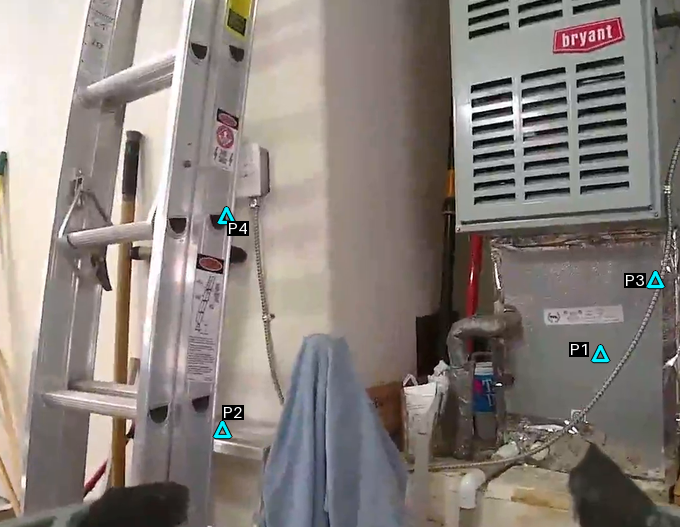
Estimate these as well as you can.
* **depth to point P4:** 1.084 meters.
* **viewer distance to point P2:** 1.349 meters.
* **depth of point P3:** 1.078 meters.
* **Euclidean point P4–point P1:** 0.736 meters.
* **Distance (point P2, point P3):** 0.938 meters.
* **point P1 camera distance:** 1.138 meters.
